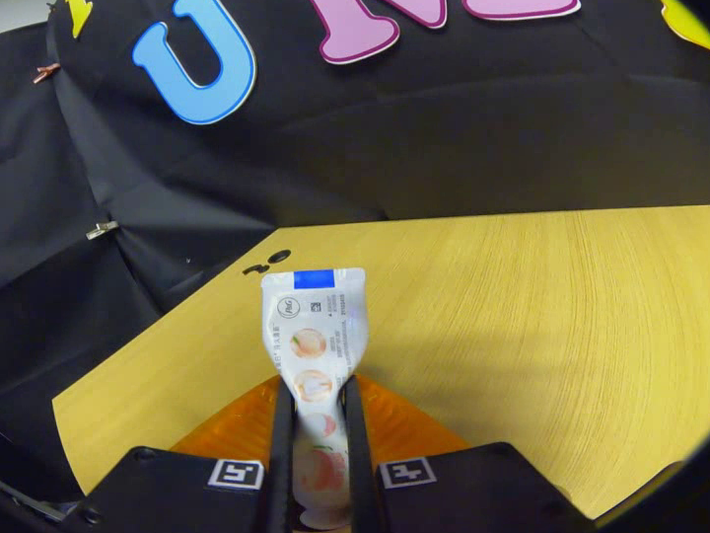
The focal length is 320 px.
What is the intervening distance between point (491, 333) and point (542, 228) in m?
0.229

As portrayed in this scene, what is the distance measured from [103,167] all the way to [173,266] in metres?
0.378

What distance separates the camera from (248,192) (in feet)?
2.073

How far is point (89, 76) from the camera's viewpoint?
432mm

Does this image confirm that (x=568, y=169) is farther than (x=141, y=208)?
No

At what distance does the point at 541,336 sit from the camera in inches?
10.65

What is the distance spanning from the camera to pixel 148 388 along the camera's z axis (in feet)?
1.298

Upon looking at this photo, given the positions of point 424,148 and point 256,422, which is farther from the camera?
point 424,148

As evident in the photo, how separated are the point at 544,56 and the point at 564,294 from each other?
1.116ft

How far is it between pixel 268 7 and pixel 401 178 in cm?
41.6

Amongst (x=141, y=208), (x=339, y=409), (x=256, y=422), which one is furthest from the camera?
(x=141, y=208)

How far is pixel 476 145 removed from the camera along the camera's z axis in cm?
43.0

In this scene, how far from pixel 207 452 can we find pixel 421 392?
0.232 metres

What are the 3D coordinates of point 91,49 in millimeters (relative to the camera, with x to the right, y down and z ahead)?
(-618, -585, 375)

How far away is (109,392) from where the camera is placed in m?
0.407

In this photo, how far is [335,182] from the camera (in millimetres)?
575

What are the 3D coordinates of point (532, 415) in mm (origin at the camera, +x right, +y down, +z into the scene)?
(150, 140, 204)

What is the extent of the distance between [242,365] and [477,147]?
19.56 inches

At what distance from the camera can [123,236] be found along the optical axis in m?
0.719

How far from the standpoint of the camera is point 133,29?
0.334m

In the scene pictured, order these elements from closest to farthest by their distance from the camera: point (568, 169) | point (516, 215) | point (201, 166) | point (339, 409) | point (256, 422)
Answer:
1. point (256, 422)
2. point (339, 409)
3. point (568, 169)
4. point (516, 215)
5. point (201, 166)

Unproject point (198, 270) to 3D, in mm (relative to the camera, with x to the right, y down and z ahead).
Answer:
(-419, 20, 782)

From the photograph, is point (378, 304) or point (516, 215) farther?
point (516, 215)
